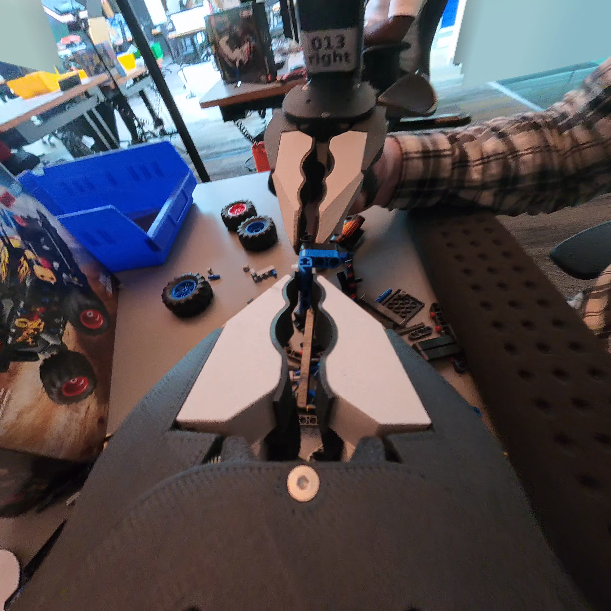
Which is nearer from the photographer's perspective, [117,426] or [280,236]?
[117,426]

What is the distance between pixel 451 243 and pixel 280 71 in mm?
1704

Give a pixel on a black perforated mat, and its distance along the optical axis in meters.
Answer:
(512,330), 0.208 meters

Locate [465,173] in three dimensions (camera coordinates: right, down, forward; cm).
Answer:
(18.2, -15.0, 29.2)

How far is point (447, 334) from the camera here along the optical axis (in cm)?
23.6

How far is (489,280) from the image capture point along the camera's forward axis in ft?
0.798

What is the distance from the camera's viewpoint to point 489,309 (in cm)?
22.6

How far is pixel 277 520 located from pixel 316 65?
0.275m

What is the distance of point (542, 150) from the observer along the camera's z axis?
0.286m

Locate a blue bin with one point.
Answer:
(109,205)

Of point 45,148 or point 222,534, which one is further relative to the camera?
point 45,148

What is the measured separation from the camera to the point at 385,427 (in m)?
0.063

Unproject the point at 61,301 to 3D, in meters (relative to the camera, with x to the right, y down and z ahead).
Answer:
(-0.239, -0.004, 0.251)

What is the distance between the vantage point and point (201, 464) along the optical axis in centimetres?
5.6

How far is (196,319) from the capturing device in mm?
306

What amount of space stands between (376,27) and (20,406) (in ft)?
6.208

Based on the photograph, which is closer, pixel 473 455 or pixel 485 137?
pixel 473 455

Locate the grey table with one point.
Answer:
(158,347)

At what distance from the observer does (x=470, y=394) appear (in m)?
0.205
